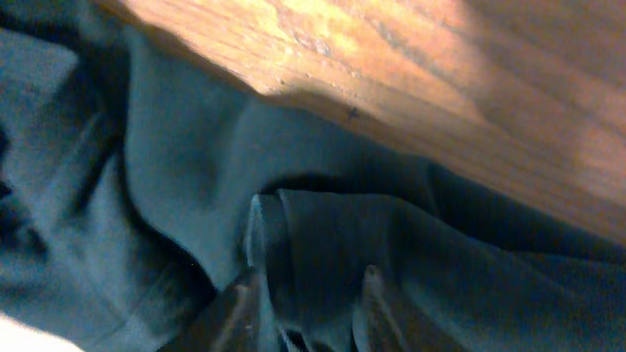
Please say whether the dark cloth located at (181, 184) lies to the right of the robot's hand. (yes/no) no
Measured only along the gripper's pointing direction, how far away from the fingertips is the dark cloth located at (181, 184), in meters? 0.033 m
